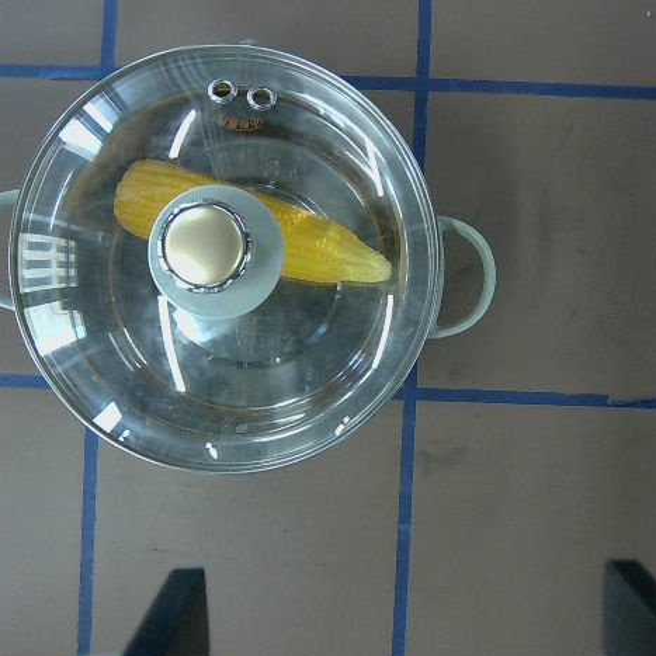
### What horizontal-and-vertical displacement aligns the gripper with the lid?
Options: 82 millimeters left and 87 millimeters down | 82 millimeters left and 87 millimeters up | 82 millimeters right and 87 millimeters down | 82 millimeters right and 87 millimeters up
82 millimeters left and 87 millimeters up

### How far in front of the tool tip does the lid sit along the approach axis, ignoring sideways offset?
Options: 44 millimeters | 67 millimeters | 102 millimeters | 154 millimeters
154 millimeters

